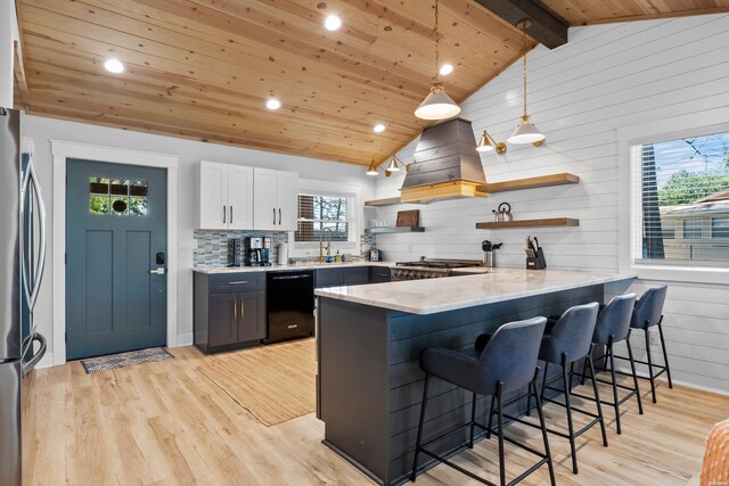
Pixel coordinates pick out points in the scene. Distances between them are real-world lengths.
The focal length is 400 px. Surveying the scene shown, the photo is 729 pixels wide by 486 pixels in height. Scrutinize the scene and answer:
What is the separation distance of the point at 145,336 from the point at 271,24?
358 cm

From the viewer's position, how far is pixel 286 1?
3.24 meters

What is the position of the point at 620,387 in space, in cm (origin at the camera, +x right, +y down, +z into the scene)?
(202, 114, 316)

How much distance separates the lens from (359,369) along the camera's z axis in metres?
2.22

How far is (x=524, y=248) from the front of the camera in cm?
456

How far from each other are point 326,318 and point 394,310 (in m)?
0.65

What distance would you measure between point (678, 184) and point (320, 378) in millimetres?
3508

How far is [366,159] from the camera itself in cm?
645

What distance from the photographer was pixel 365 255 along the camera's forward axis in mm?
6582

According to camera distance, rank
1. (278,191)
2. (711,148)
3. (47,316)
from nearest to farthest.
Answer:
(711,148)
(47,316)
(278,191)

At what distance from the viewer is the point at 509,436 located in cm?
258

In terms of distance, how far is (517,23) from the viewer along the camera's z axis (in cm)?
377

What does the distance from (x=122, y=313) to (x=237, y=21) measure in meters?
3.26

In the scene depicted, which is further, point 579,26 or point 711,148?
point 579,26

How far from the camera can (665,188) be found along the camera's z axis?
362cm

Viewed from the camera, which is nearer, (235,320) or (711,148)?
(711,148)

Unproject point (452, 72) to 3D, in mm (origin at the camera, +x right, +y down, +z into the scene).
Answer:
(1026, -1986, 4652)

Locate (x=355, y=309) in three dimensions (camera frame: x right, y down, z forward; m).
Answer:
(-0.05, 0.37, 2.25)

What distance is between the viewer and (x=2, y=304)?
1.57 metres

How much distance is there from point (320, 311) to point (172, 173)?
10.4 feet

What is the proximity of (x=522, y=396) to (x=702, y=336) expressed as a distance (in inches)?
75.0

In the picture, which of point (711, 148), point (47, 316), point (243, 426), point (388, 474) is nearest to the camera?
point (388, 474)

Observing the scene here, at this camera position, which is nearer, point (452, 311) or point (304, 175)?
point (452, 311)
